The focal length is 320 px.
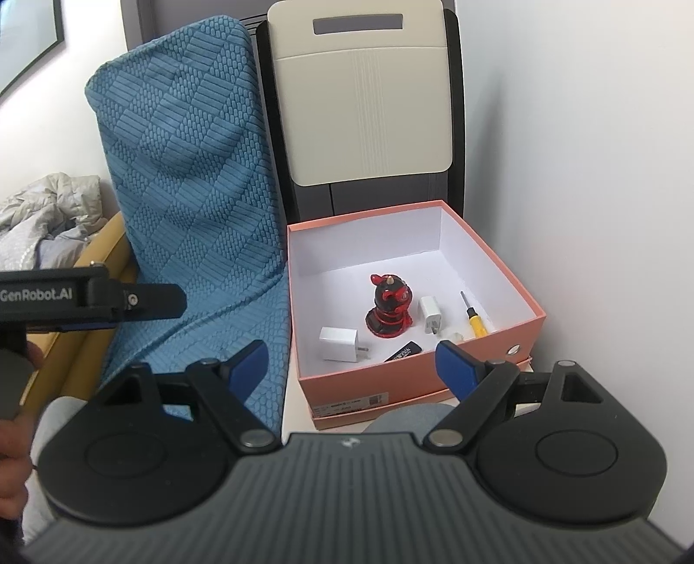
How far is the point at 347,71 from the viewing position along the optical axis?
0.365 metres

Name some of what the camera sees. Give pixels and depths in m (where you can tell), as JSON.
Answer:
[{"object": "open pink box", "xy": [508, 278]}, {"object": "beige folded chair", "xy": [365, 96], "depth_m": 0.388}, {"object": "black USB stick", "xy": [404, 352]}, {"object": "blue quilted cushion", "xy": [191, 195], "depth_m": 0.513}, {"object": "yellow-handled screwdriver", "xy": [475, 320]}, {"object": "red-and-black figurine", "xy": [389, 306], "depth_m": 0.455}]

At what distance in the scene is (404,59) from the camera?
1.155ft

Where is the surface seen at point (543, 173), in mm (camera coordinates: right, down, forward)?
(335, -191, 470)

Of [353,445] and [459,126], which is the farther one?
[459,126]

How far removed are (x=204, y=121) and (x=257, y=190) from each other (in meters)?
0.154

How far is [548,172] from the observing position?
0.455m

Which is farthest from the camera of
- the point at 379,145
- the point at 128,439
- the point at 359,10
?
the point at 379,145

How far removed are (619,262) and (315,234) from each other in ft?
1.613

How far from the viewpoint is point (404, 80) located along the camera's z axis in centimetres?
37.3

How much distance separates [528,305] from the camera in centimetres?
35.5

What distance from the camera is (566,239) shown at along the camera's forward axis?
45.0cm

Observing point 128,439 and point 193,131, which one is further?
point 193,131

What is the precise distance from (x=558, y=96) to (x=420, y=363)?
456mm

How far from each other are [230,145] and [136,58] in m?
0.250

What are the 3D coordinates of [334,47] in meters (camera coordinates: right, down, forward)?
(-0.024, -0.309, 0.342)

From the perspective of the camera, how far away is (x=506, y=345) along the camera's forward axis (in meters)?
0.352

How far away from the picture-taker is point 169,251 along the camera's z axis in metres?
0.553
